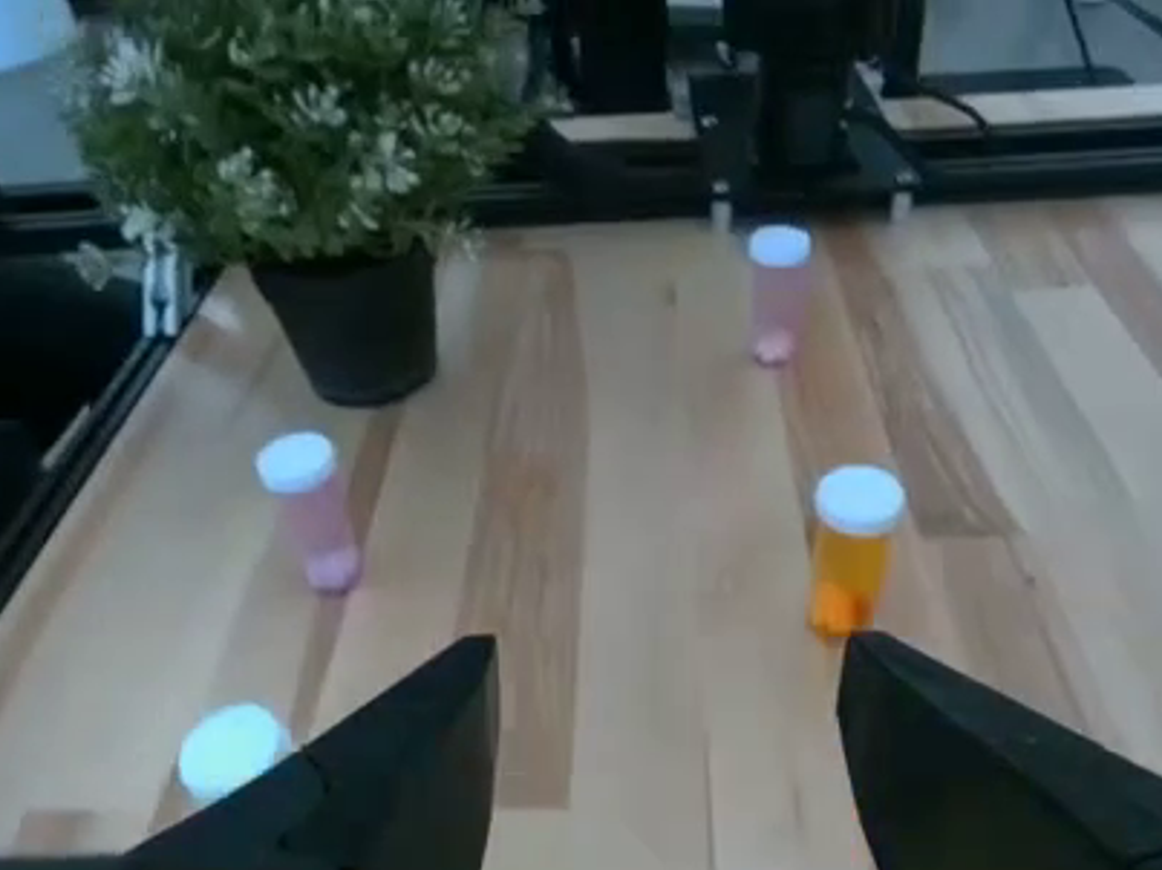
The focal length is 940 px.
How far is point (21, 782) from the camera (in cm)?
31.0
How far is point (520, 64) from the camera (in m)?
0.39
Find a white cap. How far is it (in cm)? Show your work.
Position in the image: (857, 499)
Opposite edges: (814, 499), (903, 499)
Size in pixels = 903 − 814 = 89 px
Real size ≈ 2.7 cm
Distance = focal length × real size / size in pixels = 940 × 2.7 / 89 = 28.5 cm
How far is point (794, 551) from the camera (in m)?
0.36
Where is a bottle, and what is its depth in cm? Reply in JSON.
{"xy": [295, 465], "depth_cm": 32.8}
